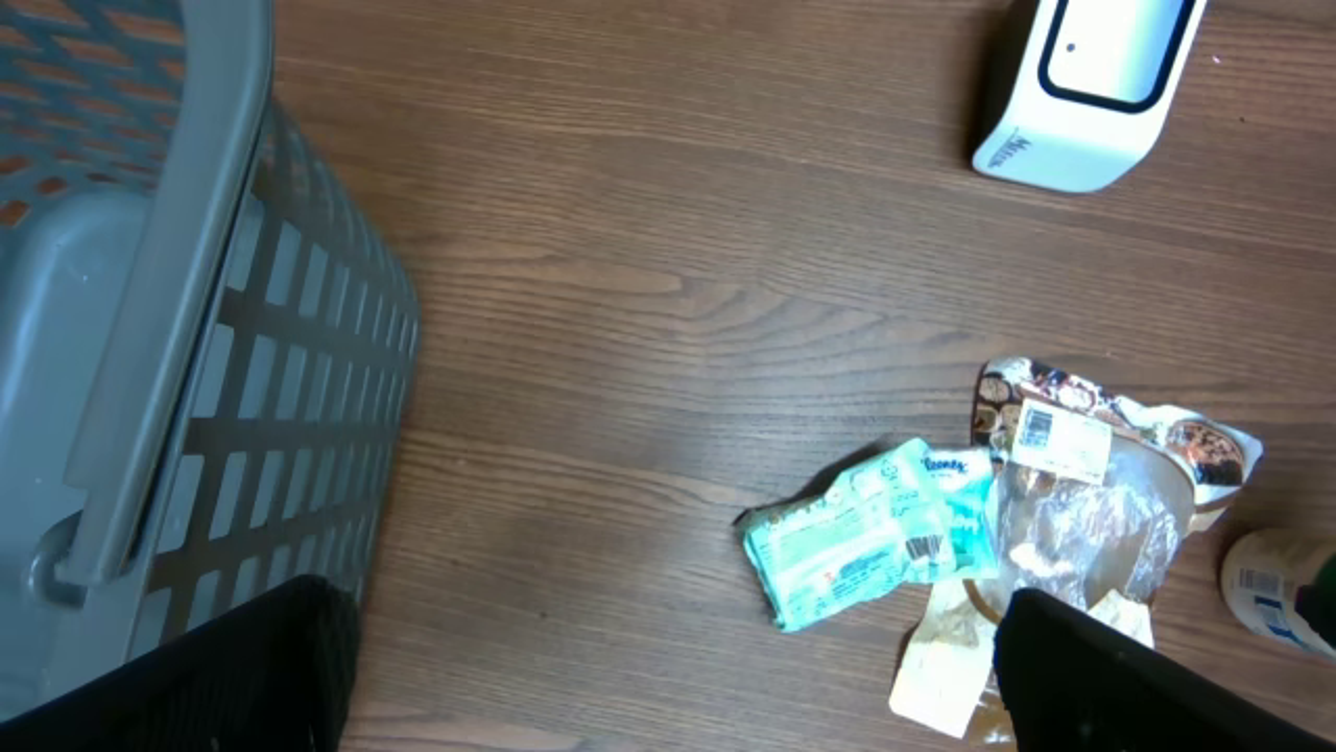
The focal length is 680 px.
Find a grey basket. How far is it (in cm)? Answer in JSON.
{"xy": [211, 312], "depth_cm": 15.7}
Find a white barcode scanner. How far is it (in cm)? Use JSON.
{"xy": [1088, 61], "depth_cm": 37.6}
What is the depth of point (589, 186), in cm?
43.0
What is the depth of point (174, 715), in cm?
6.5
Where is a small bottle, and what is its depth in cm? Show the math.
Position in the image: (1278, 573)
Opposite edges: (1278, 531), (1278, 640)
Span in pixels = 640 - 531 = 109 px
Real span ≈ 6.4 cm
Depth = focal length × real span / span in pixels = 680 × 6.4 / 109 = 39.9 cm
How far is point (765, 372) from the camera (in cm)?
42.3
